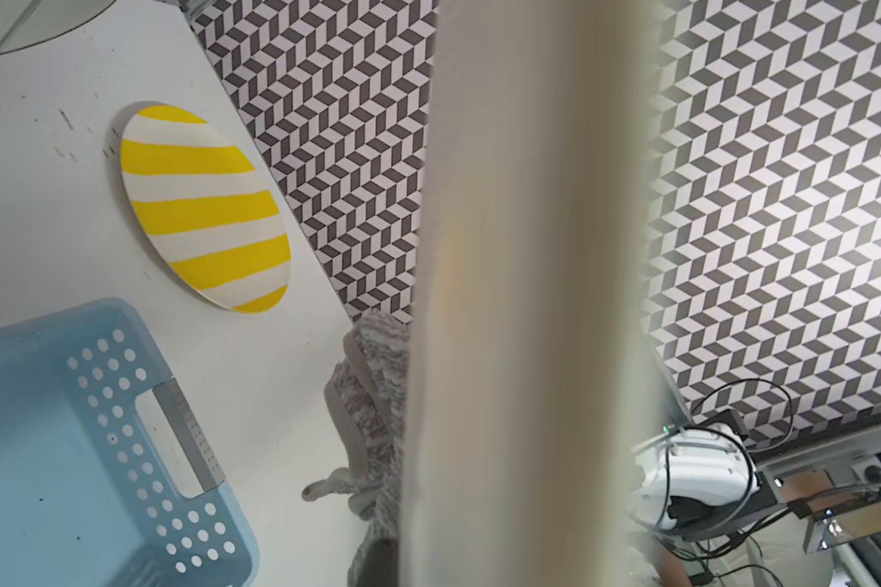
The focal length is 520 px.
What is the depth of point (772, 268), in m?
0.71
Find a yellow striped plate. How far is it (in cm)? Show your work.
Location: (202, 201)
Edges: (132, 119), (280, 298)
Apparent span = sqrt((280 - 132)**2 + (298 - 119)**2) = 232 px
Actual span ~ 27.0 cm
Depth = focal length * actual span / apparent span = 520 * 27.0 / 232 = 60.5 cm
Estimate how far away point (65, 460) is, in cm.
37.7
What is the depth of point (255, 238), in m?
0.70
